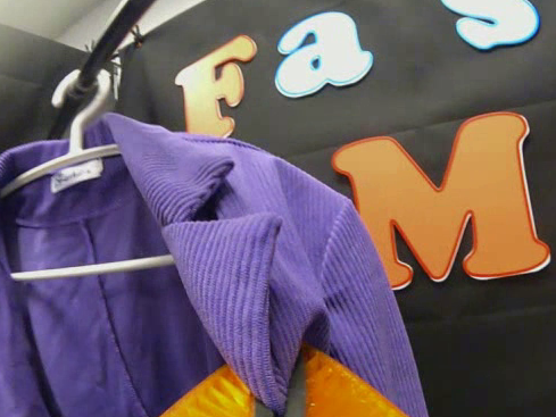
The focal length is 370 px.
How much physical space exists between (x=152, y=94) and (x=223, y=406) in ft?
3.70

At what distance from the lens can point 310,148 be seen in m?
0.73

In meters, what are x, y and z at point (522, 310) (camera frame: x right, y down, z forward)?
(0.419, 0.207, 0.506)

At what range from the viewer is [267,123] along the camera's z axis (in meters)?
0.79

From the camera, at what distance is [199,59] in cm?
95.6

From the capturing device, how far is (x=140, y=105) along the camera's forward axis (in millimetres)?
1076

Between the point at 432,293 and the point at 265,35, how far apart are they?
2.552 feet

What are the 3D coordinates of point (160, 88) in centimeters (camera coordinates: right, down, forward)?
(-36.3, -41.9, 103.1)

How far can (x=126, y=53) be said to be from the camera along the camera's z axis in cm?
118.9

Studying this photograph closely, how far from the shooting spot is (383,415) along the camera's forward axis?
0.09 m

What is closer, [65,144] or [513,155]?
[65,144]

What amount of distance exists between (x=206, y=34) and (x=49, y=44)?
584mm

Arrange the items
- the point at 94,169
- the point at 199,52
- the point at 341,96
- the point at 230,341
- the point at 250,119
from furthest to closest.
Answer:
the point at 199,52 → the point at 250,119 → the point at 341,96 → the point at 94,169 → the point at 230,341

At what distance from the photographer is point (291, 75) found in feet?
2.54

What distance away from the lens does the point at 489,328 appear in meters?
0.53

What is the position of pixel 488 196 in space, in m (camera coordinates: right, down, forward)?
(0.358, -0.019, 0.549)

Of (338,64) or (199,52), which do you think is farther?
(199,52)

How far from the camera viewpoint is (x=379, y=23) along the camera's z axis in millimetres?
675

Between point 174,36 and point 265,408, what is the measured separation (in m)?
1.23

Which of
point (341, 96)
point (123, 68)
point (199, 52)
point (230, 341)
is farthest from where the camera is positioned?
point (123, 68)

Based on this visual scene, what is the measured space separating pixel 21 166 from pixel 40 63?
3.339ft

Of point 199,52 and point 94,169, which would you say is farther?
point 199,52

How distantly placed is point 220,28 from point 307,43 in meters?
0.33
